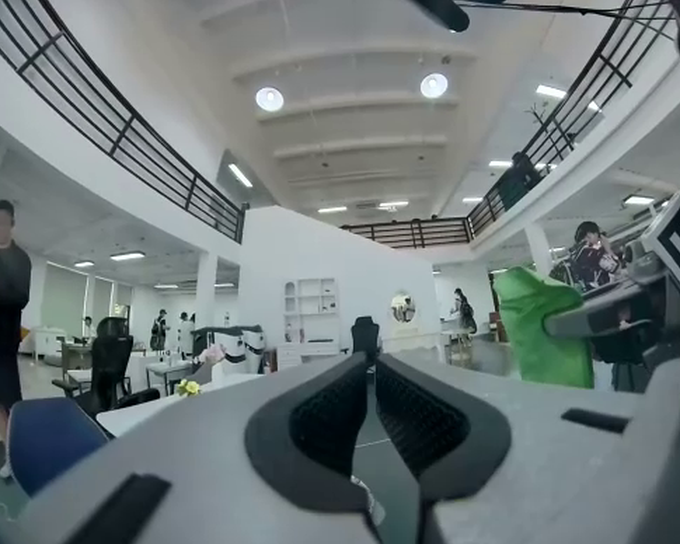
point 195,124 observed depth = 3.03 meters
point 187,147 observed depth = 2.98 meters
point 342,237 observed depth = 4.04 meters
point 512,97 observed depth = 2.46 meters
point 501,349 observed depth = 3.80 meters
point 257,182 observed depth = 5.46 meters
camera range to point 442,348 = 3.13 meters
